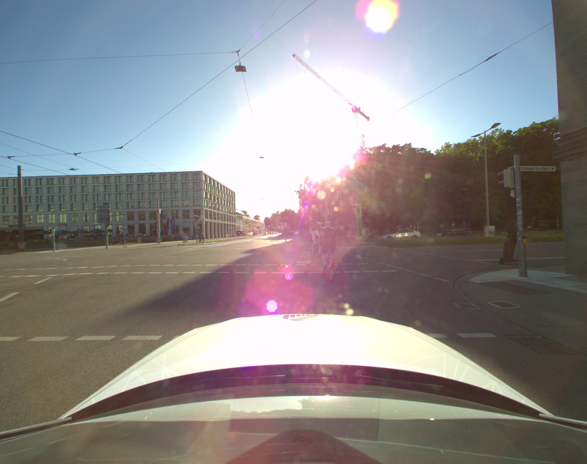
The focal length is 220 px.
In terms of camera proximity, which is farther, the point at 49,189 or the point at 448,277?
the point at 49,189

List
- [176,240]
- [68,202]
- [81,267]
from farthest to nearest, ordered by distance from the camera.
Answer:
[68,202], [176,240], [81,267]

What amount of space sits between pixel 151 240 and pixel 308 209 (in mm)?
42500

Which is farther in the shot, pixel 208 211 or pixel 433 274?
pixel 208 211

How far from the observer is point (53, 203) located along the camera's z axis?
74.4 metres

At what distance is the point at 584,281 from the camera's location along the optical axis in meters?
5.30

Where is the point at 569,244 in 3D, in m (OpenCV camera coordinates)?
(7.50, 0.38, 6.06)

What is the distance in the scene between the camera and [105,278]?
24.8 feet

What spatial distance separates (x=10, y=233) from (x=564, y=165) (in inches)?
5230

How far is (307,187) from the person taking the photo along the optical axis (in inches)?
1707

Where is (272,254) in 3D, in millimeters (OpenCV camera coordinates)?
(-1617, 1526, 13956)

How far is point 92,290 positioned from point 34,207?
109 meters

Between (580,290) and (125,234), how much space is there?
3456 inches

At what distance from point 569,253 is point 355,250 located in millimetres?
9518

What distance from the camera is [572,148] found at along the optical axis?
230 inches

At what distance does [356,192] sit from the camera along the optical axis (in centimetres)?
3505

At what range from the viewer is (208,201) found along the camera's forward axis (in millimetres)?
78744

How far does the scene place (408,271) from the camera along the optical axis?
25.7 ft

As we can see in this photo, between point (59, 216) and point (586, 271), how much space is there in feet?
368

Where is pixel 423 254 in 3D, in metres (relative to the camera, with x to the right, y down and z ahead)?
(6.91, 1.29, 12.06)

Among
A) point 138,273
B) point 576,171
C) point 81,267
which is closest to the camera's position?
point 576,171

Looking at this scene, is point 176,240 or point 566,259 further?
point 176,240

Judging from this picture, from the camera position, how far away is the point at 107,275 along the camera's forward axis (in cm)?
800
